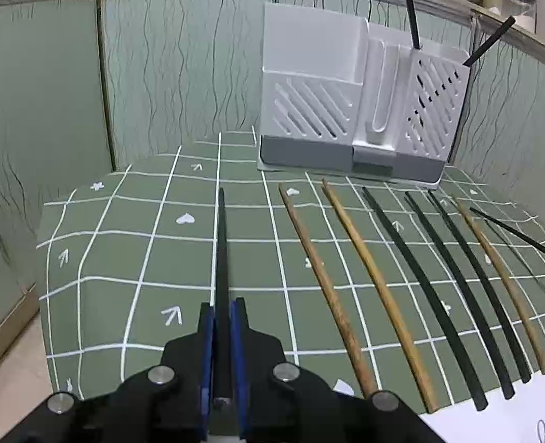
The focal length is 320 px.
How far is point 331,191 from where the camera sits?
1.036 feet

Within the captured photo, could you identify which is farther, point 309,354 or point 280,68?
point 280,68

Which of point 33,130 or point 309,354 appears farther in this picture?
point 33,130

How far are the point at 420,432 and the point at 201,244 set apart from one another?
0.204 metres

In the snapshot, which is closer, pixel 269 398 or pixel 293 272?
pixel 269 398

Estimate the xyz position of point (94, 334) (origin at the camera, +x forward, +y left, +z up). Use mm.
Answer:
(162, 106, -69)

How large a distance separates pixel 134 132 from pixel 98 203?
0.624 meters

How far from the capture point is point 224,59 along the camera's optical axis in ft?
2.164

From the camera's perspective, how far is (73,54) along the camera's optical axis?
0.578 metres

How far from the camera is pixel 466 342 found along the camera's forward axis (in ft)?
0.612

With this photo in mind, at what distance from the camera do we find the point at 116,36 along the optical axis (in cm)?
64.4

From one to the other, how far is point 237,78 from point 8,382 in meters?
0.884

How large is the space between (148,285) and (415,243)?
228 mm

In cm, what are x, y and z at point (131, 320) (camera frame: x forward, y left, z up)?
(16.9, 8.2, -5.9)

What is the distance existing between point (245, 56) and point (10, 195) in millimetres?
593

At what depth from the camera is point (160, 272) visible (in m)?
0.206

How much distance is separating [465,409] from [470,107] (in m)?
0.680

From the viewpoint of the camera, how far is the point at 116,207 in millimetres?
256

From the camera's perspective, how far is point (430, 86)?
0.302m

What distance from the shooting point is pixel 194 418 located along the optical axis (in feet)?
0.210

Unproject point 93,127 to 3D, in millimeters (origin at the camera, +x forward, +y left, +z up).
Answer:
(733, 469, 262)

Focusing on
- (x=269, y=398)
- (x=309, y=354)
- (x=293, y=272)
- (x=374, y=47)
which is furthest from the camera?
(x=374, y=47)

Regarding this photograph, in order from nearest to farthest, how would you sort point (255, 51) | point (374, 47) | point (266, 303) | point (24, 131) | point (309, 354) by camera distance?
point (309, 354) → point (266, 303) → point (374, 47) → point (24, 131) → point (255, 51)
